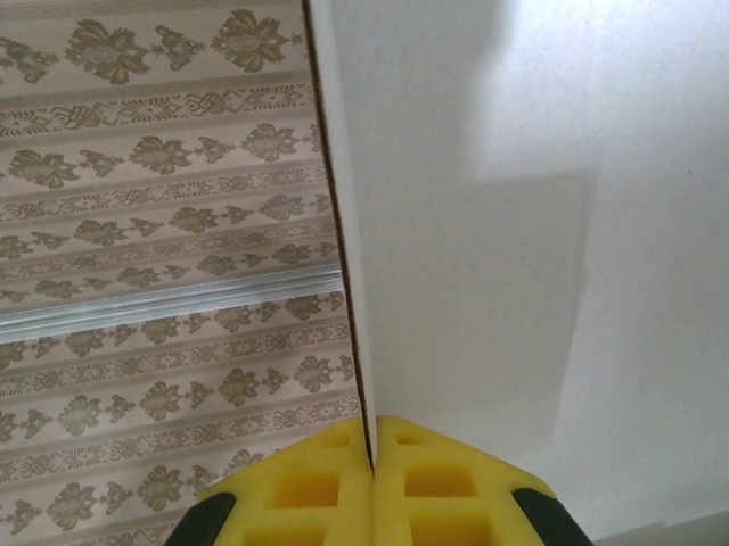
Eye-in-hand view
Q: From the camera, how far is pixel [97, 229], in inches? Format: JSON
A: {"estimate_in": 25.3}
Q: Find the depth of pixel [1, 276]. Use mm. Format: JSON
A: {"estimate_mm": 697}
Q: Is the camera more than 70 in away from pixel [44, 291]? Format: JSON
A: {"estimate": false}
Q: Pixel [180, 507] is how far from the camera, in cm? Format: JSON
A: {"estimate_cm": 70.3}
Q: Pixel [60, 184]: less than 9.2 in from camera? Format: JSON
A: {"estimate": false}
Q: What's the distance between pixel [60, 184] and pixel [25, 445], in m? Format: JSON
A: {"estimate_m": 0.473}
